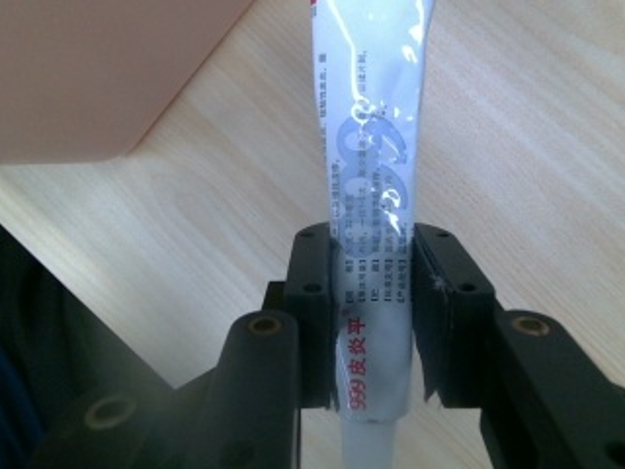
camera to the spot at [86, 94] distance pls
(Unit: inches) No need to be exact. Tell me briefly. The spot at [86, 94] lies at roughly 5 inches from the camera.
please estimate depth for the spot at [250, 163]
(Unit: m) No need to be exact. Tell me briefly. Seen from the camera, the spot at [250, 163] lies at a depth of 0.19 meters.
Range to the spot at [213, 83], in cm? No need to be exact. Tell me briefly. From the viewpoint of this photo, the spot at [213, 83] is 18 centimeters away.
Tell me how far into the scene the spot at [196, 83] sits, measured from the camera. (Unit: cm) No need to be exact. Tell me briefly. The spot at [196, 83] lies at roughly 18 centimeters from the camera.
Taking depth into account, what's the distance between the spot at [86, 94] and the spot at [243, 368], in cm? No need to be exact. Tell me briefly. Measured in 3D, the distance from the spot at [86, 94] to the spot at [243, 368] is 11 centimeters.
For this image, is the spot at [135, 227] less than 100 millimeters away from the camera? No.
